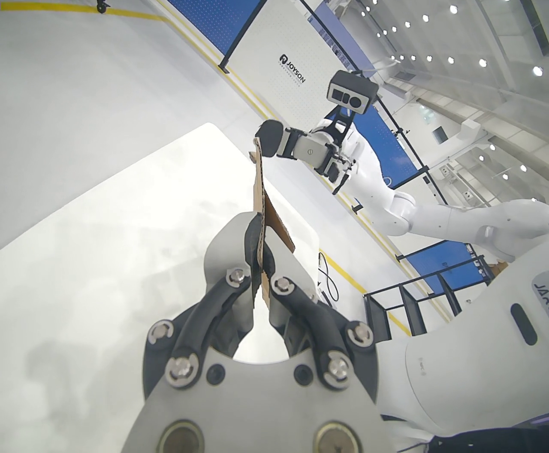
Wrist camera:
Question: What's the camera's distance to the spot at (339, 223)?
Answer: Along the camera's viewing axis, the spot at (339, 223) is 8.8 ft out.

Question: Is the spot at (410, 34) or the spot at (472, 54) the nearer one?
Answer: Comparing how far the spot at (410, 34) and the spot at (472, 54) are from the camera, the nearer is the spot at (472, 54).

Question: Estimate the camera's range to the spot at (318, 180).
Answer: In camera coordinates, the spot at (318, 180) has a depth of 9.8 ft.

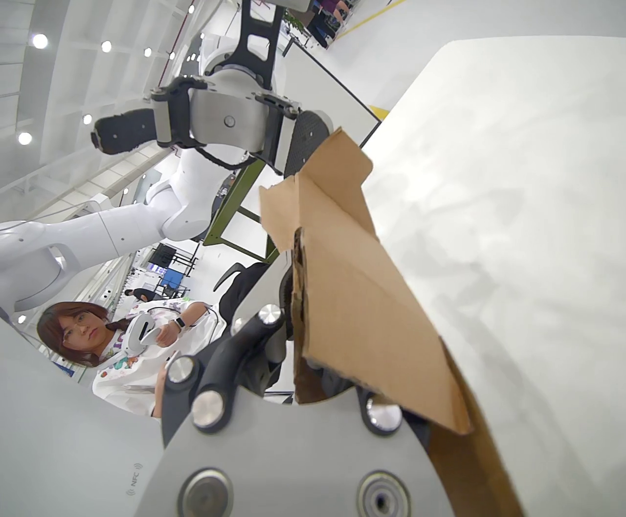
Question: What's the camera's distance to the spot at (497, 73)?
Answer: Along the camera's viewing axis, the spot at (497, 73) is 1.0 ft out.

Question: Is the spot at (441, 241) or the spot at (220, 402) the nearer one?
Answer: Comparing how far the spot at (441, 241) and the spot at (220, 402) are from the camera, the nearer is the spot at (220, 402).

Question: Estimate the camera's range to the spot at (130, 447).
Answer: In camera coordinates, the spot at (130, 447) has a depth of 1.0 ft.

